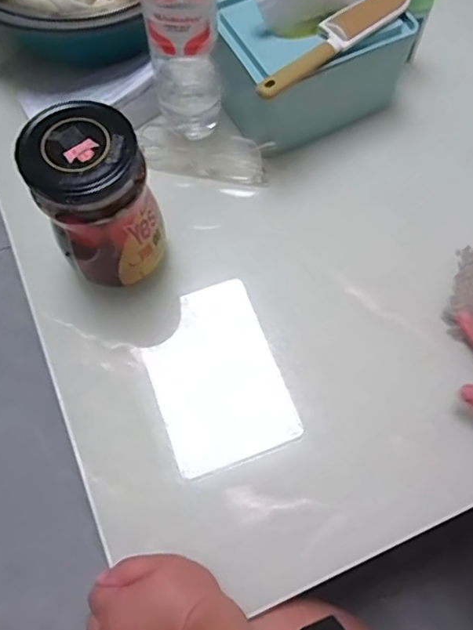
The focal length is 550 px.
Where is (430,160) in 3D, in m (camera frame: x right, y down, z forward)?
(0.216, -0.173, 0.604)

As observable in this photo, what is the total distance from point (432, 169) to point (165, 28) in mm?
323

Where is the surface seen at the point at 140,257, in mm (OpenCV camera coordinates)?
(-81, -48, 466)

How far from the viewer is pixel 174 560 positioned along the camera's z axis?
0.408 metres

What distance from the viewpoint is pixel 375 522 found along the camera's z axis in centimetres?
43.2

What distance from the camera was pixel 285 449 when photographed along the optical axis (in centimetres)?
47.3

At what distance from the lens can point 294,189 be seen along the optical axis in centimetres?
56.7

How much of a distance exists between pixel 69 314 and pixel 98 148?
0.579ft

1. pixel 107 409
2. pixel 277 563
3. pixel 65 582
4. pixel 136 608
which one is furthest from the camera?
pixel 65 582

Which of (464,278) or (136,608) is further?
(464,278)

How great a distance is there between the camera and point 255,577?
43.1 cm

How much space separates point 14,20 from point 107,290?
26.7 centimetres

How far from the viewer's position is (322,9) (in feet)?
1.664

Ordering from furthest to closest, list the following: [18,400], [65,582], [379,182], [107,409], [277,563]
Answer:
[18,400]
[65,582]
[379,182]
[107,409]
[277,563]

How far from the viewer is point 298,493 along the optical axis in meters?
0.452

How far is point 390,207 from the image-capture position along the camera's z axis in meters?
0.591

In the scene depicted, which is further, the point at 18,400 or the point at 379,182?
the point at 18,400

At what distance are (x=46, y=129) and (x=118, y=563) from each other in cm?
32.3

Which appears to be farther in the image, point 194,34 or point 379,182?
point 379,182

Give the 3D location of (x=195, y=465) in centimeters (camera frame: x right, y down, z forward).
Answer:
(-3.4, 12.7, 46.3)

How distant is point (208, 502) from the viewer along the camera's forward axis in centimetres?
45.3

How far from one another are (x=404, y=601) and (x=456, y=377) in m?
0.530

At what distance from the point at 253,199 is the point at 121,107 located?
0.165 meters
